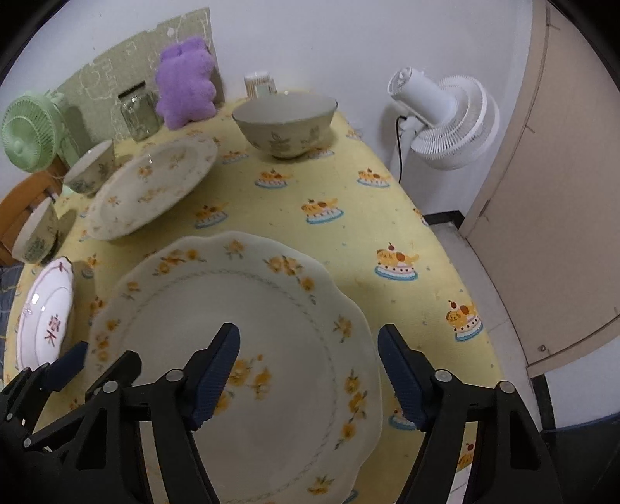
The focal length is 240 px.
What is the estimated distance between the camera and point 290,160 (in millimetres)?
281

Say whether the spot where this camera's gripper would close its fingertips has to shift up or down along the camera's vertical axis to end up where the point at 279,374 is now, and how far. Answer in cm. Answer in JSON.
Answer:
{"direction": "down", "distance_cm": 3.3}

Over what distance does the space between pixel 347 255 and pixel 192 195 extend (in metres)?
0.197

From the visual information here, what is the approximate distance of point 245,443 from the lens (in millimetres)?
116

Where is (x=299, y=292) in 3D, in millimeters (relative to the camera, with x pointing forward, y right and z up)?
(157, -5, -17)

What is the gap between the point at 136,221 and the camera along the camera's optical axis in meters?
0.191

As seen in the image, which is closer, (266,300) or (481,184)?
(266,300)

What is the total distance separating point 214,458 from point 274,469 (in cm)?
4.1

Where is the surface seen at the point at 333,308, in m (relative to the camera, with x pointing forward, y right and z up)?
(0.142, 0.015, -0.026)

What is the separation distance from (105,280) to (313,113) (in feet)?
1.065

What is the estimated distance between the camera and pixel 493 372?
13.2cm

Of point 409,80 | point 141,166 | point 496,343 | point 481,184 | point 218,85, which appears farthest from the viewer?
point 481,184

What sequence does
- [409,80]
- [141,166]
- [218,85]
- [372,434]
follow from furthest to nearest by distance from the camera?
[218,85], [409,80], [141,166], [372,434]

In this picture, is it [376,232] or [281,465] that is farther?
[376,232]

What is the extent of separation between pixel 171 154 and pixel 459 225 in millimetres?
1330

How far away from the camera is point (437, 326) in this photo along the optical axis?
159 millimetres

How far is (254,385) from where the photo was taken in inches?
5.44

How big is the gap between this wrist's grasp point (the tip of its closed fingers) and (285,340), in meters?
0.030

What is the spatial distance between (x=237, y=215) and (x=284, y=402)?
176 millimetres

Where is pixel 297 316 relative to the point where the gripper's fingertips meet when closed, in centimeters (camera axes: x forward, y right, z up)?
(2.6, -0.8, 0.3)

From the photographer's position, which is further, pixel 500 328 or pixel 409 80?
pixel 500 328

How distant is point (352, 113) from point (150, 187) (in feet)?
1.854

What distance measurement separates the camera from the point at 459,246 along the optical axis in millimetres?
1073

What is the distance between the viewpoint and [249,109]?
0.257 meters

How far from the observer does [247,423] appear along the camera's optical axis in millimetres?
124

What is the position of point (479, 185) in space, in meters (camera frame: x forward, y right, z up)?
(0.906, 0.843, 0.396)

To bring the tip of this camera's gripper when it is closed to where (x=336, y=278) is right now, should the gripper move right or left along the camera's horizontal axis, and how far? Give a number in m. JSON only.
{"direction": "right", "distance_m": 0.021}
